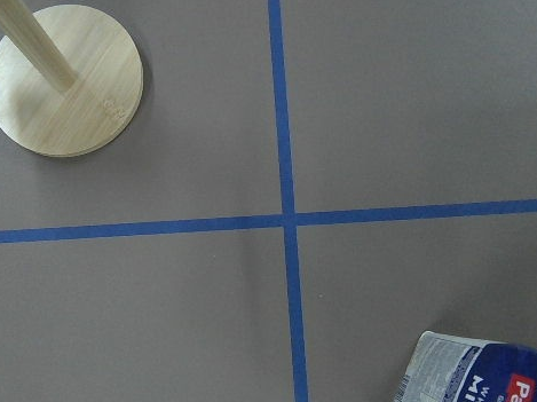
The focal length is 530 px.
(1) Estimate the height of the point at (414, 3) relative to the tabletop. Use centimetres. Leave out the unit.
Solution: 0.0
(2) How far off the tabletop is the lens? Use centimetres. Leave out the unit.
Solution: 40.9
